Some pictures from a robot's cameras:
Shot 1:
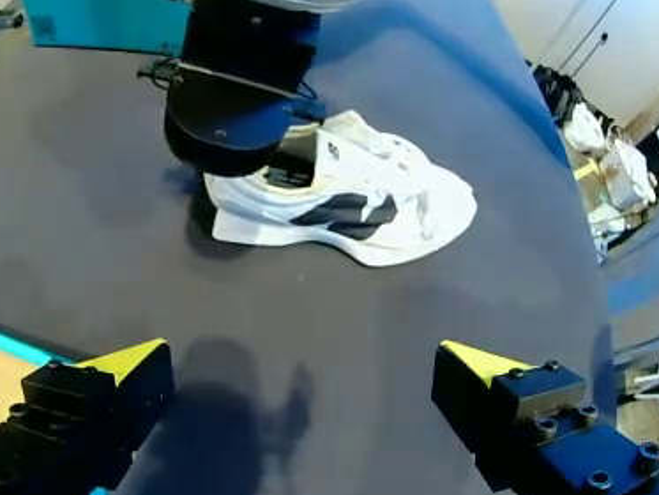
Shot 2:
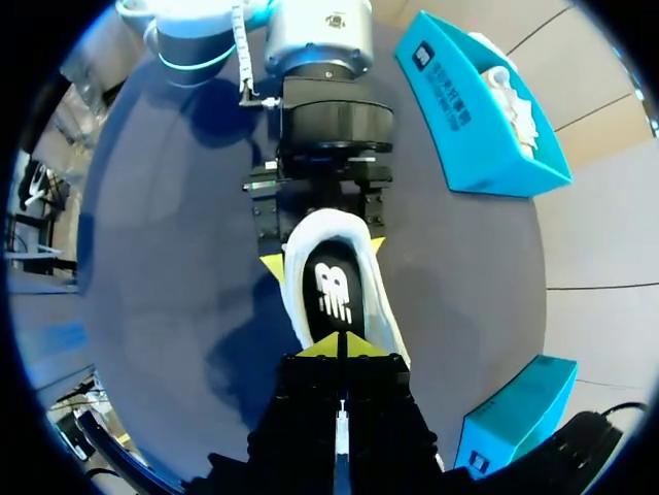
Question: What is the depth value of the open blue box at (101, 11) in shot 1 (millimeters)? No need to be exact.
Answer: 346 millimeters

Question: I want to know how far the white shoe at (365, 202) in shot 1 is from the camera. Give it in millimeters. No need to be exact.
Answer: 320 millimeters

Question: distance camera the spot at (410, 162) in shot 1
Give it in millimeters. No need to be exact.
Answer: 340 millimeters

